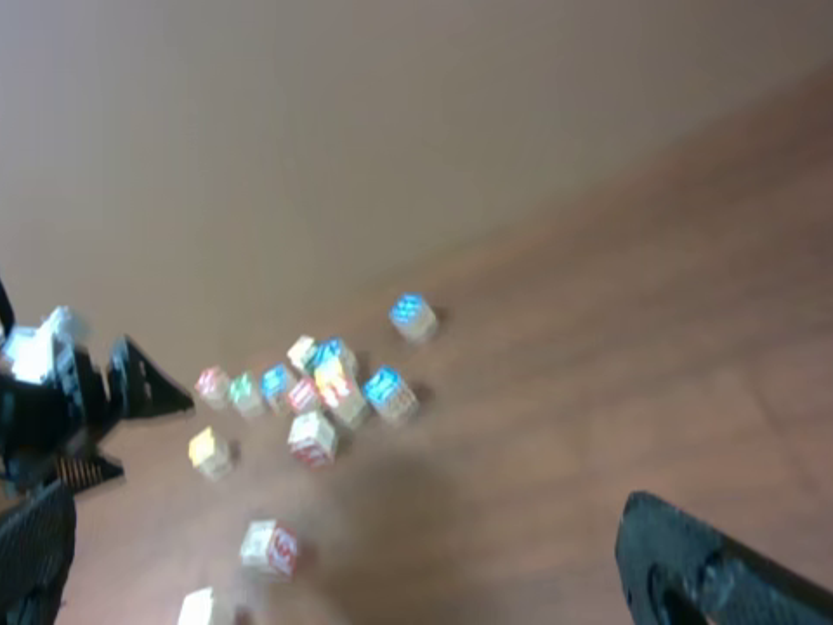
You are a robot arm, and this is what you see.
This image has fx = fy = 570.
Input: Taking the top-left corner as the origin, which would have the maximum y pixel coordinate, the white animal cube at pixel (389, 393) or the whitish animal cube at pixel (269, 547)?
Output: The whitish animal cube.
Input: To push the whitish animal cube at pixel (269, 547) toward the gripper, which side of it should your hand go on, left or right, as seen from the camera?
Output: Left.
Input: Should a hand pushing the whitish animal cube at pixel (269, 547) toward the gripper rest on its left side, camera's view?
Output: Yes.
Input: Picture a shutter sliding down over the image from the top. Which gets covered first: the white animal cube at pixel (389, 393) or the whitish animal cube at pixel (269, 547)?
Output: The white animal cube.
